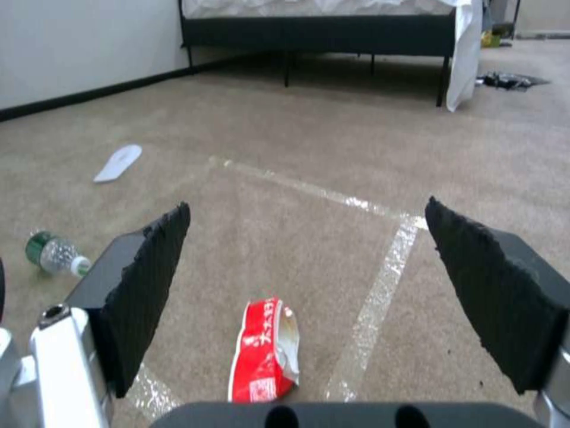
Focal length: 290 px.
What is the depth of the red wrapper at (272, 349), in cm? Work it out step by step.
True size ~ 10.0 cm
Edges: (236, 349), (298, 349)
Apparent size = 298 - 236 = 62 px
Distance = focal length * true size / apparent size = 290 * 10.0 / 62 = 46.8 cm
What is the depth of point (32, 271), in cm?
64.9
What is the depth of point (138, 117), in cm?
157.1
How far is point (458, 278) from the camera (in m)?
0.103
